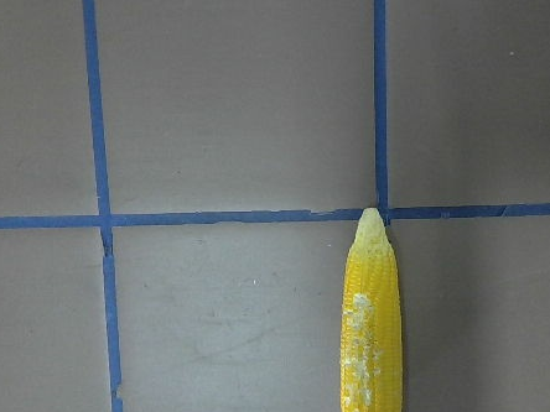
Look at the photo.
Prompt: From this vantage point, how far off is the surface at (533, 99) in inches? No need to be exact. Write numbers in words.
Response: eighteen inches

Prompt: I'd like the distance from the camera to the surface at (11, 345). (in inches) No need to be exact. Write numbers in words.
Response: twenty inches

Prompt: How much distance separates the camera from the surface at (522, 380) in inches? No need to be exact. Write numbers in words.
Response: nineteen inches

